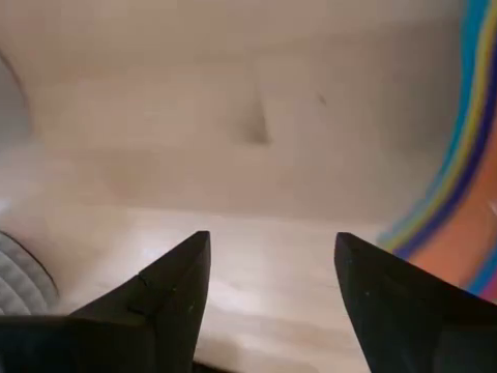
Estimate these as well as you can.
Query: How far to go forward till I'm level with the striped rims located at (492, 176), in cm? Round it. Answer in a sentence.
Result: Along the gripper's pointing direction, the striped rims located at (492, 176) lies ahead of the fingertips by 4 cm.
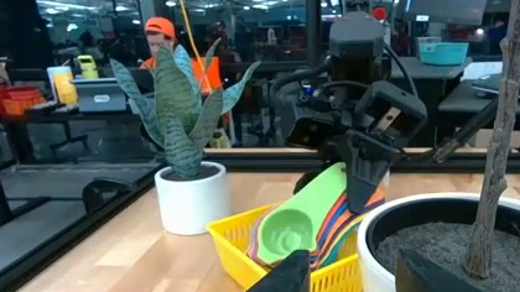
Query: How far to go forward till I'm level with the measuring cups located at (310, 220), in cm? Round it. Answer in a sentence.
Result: Along the gripper's pointing direction, the measuring cups located at (310, 220) lies ahead of the fingertips by 24 cm.
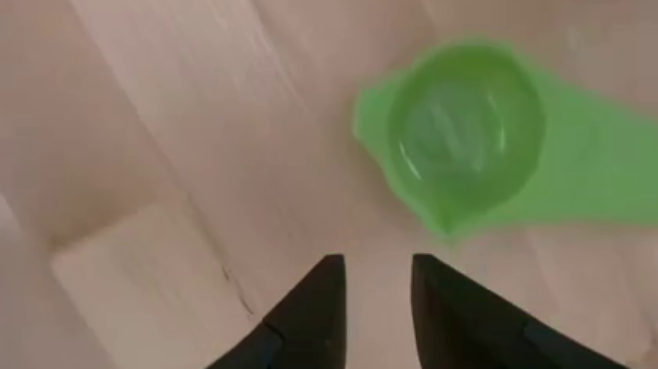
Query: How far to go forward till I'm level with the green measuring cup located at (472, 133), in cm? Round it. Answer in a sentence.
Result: Along the gripper's pointing direction, the green measuring cup located at (472, 133) lies ahead of the fingertips by 6 cm.
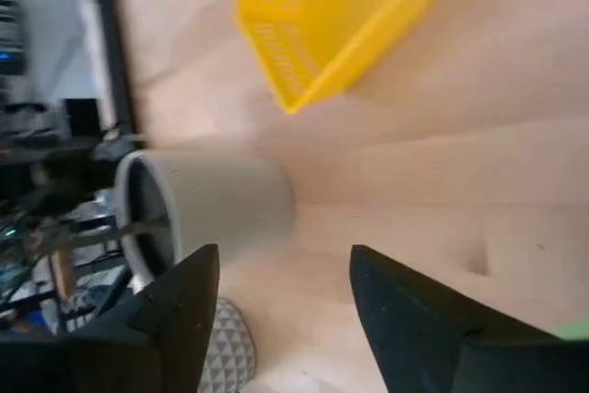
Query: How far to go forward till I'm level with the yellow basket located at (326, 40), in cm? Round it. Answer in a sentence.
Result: Along the gripper's pointing direction, the yellow basket located at (326, 40) lies ahead of the fingertips by 23 cm.
